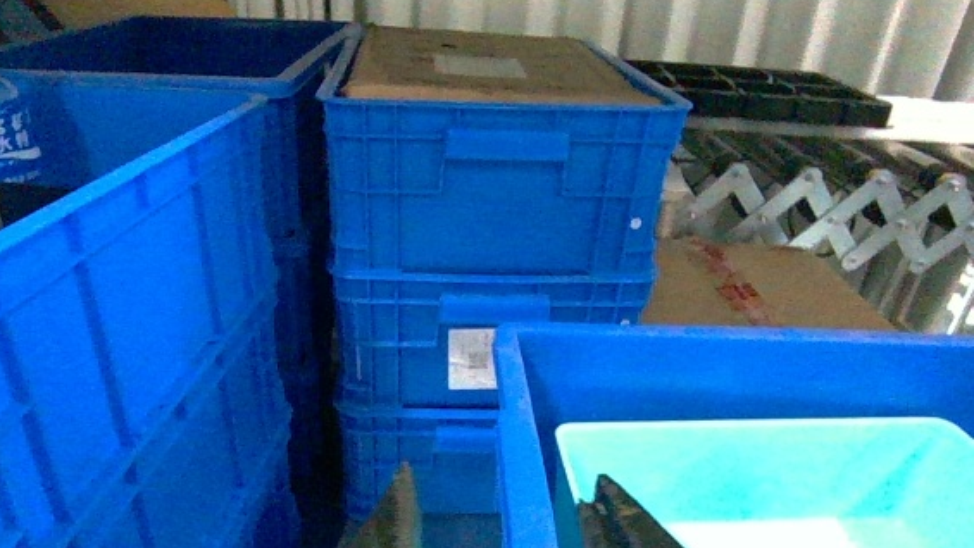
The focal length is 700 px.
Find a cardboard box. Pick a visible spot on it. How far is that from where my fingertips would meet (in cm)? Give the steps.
Where the fingertips would meet: pixel (498, 509), depth ≈ 10.0 cm
Cardboard box: pixel (440, 66), depth ≈ 72.4 cm
Forward = object depth - fingertip depth = 72.4 - 10.0 = 62.4 cm
Right of the fingertips ≈ -0.5 cm
Down from the fingertips ≈ -31.8 cm
Distance = sqrt(forward^2 + right^2 + down^2) = sqrt(62.4^2 + (-0.5)^2 + (-31.8)^2) = 70.0 cm
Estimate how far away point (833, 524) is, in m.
0.584
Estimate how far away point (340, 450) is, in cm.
84.7
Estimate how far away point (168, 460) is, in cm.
47.0
